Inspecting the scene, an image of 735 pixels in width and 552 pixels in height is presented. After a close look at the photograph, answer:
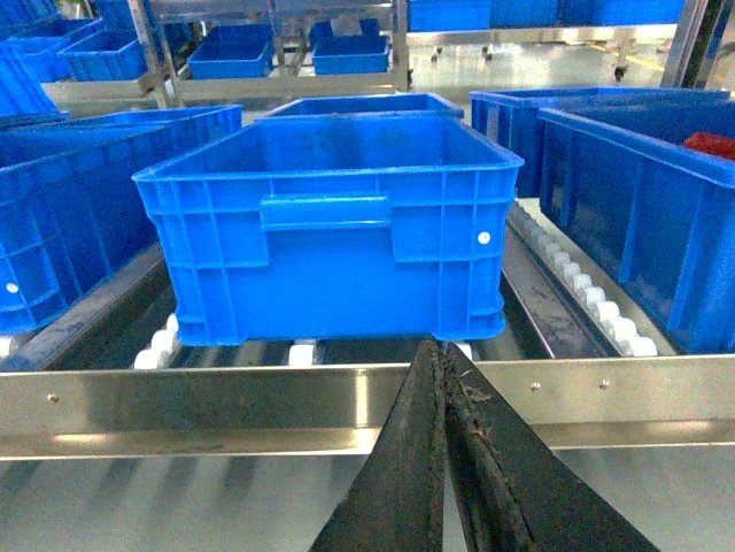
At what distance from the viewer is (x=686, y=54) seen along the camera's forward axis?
0.977 metres

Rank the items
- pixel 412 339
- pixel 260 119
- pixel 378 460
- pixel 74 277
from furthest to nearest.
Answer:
pixel 260 119
pixel 74 277
pixel 412 339
pixel 378 460

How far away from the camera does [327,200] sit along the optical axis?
35.5 centimetres

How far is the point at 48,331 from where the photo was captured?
0.460 metres

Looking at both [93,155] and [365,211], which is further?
[93,155]

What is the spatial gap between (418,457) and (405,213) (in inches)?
12.36

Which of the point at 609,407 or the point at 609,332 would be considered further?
the point at 609,332

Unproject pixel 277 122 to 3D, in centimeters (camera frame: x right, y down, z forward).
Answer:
(-15.9, -26.5, 74.6)

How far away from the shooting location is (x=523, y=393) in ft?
1.231

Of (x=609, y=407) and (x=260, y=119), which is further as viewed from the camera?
(x=260, y=119)

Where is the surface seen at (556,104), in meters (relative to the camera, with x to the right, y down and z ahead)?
(0.303, -0.304, 0.765)

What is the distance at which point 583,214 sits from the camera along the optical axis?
0.619m

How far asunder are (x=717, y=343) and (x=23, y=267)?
0.649m

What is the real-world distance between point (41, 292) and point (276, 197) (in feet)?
1.008

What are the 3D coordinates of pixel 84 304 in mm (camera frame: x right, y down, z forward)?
(-321, 21, 506)

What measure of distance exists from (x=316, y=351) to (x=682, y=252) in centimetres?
33.5

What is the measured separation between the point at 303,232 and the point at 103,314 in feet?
0.895

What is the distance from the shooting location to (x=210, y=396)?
0.375 meters

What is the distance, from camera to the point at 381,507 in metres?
0.058

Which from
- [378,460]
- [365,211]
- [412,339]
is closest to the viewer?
[378,460]

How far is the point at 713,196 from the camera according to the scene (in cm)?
35.6

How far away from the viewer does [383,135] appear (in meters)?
0.751

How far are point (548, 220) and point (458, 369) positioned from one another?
2.413 feet
